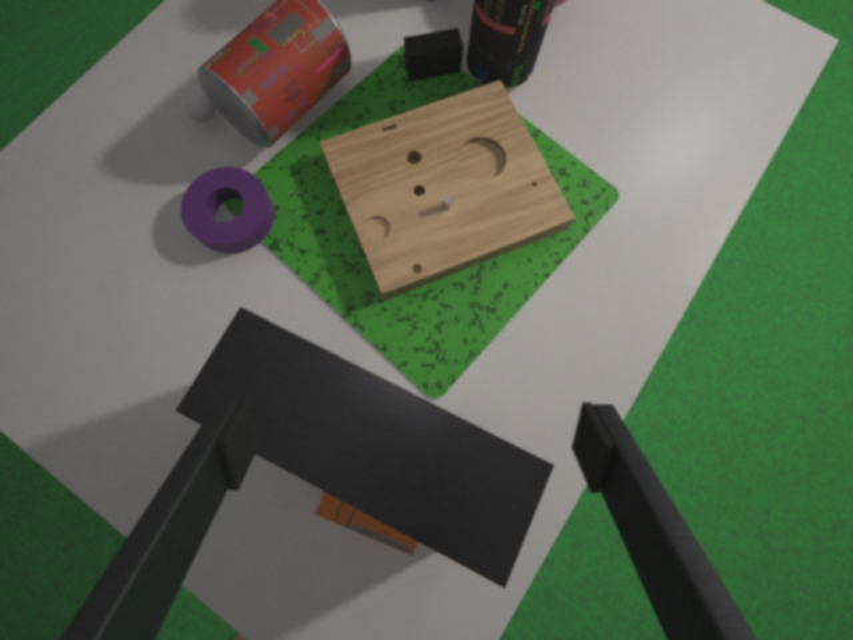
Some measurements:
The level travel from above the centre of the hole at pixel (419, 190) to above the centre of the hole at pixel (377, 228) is 4.9 cm.
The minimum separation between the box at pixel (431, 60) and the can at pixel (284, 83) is 5.0 cm.
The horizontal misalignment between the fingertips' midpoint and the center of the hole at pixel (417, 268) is 12.2 cm.
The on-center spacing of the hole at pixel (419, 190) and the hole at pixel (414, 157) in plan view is 3.2 cm.
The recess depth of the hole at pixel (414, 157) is 1.3 cm.
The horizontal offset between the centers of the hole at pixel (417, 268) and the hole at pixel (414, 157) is 10.1 cm.
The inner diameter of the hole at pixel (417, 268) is 0.8 cm.
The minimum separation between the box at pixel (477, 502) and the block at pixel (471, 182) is 6.4 cm.
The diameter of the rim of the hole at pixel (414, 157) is 1.3 cm.
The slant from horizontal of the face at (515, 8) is 90 degrees.
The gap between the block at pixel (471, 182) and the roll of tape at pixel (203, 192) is 5.7 cm.
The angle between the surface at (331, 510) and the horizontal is 0 degrees.
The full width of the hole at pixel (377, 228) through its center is 2.2 cm.
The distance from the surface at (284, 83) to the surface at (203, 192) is 11.1 cm.
